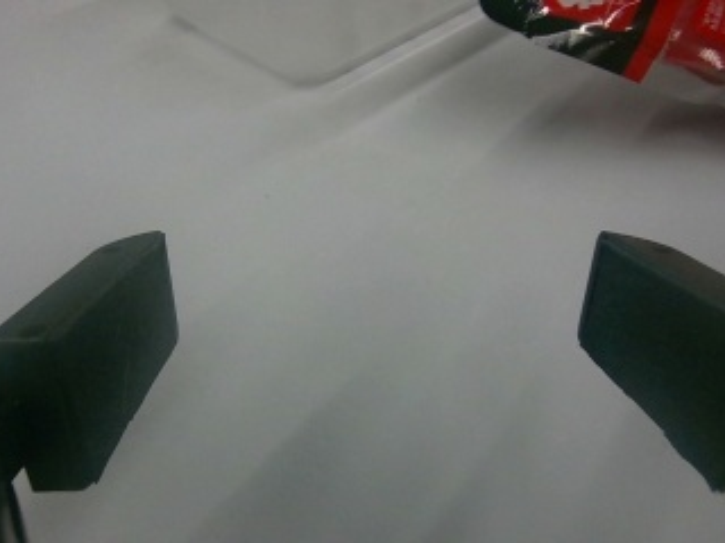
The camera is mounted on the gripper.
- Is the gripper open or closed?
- The gripper is open, with its two dark fingers spread wide apart.
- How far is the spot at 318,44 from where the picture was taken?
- It's roughly 0.245 m from the lens.
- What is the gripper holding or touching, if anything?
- The gripper isn't holding anything between its fingers.
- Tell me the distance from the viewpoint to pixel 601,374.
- Close to 0.144 m.
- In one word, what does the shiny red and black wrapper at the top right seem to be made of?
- Plastic
